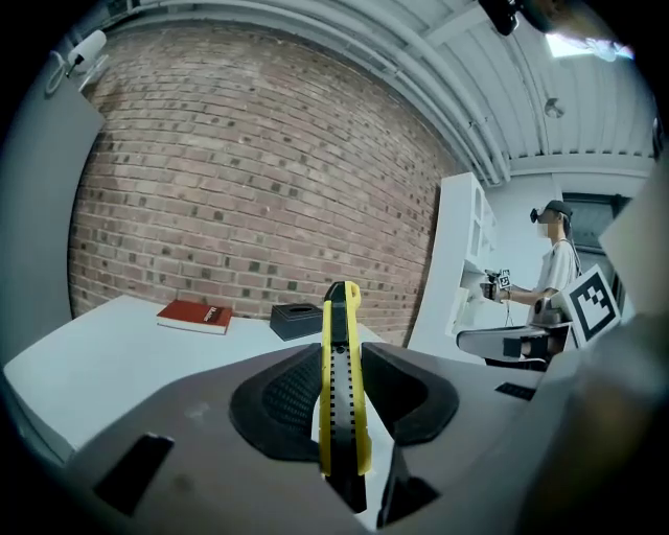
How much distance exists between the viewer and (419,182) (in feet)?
3.373

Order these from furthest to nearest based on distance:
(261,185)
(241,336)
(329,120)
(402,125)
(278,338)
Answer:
(402,125) > (329,120) > (261,185) > (278,338) > (241,336)

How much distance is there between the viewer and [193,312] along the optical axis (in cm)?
42.8

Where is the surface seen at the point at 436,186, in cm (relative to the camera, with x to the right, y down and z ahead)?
(84.5, -69.5, 114.2)

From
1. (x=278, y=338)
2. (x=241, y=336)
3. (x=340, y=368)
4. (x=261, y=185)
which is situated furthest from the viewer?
(x=261, y=185)

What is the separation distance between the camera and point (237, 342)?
0.425 m

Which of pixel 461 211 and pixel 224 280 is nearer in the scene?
pixel 224 280

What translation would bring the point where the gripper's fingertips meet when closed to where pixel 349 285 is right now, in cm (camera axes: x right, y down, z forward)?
(0.3, -3.6, 4.0)

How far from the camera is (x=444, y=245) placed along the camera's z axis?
0.996m

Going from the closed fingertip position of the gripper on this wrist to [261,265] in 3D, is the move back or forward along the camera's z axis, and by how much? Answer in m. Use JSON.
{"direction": "forward", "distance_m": 0.508}

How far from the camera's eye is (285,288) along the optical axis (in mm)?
678

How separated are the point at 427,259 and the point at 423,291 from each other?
256 mm

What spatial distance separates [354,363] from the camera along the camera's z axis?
4.15 inches

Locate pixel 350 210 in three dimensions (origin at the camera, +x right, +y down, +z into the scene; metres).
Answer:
(0.065, -0.292, 0.783)

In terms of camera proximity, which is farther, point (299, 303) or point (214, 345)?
point (299, 303)

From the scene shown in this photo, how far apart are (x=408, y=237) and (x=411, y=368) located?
107.6 centimetres

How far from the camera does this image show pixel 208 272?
51.8 centimetres

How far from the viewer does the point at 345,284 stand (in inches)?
5.90

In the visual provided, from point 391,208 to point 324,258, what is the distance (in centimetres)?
53.5

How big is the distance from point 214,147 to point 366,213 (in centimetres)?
78.3

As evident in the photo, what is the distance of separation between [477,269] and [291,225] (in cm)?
139.6

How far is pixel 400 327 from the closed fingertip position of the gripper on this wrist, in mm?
1162

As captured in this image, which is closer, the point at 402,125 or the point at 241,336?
the point at 241,336

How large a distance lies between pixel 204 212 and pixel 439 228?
1.402m

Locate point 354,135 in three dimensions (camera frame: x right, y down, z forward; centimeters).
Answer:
(9.5, -74.8, 73.7)

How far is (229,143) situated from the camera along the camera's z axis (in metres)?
0.477

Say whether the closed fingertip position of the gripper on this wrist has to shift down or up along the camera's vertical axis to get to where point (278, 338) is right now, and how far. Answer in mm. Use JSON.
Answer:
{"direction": "down", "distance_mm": 205}
